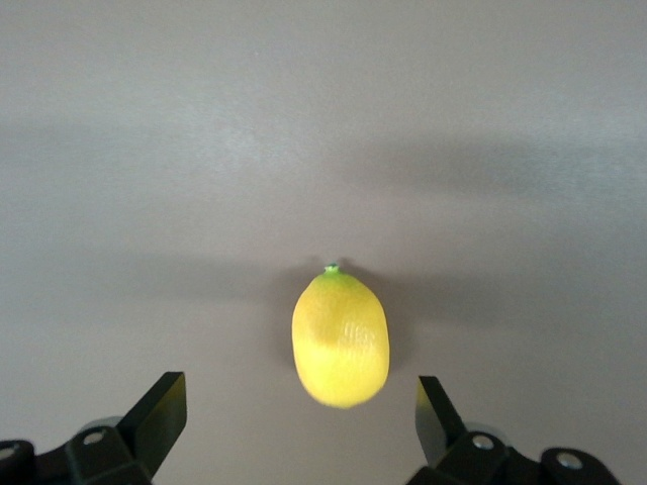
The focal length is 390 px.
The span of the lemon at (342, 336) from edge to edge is 59 mm.
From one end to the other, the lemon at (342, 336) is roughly 91 mm.
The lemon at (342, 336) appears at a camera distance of 230 mm.
